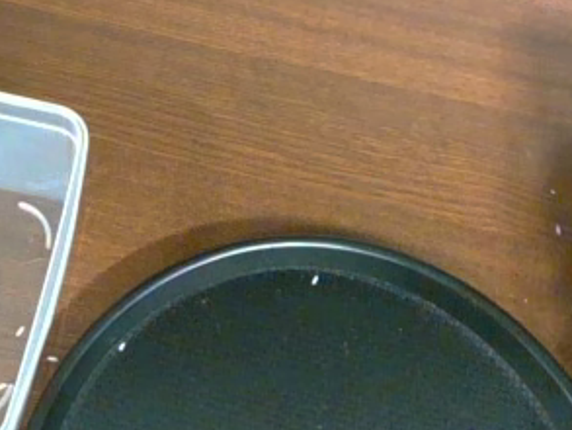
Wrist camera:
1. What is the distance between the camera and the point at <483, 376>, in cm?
approximately 43.5 cm
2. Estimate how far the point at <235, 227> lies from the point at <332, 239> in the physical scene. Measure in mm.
approximately 66 mm
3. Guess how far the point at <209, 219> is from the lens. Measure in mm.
approximately 435 mm
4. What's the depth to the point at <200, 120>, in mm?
approximately 467 mm
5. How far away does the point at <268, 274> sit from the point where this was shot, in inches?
approximately 16.6 in
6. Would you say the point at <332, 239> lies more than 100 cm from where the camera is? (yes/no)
no
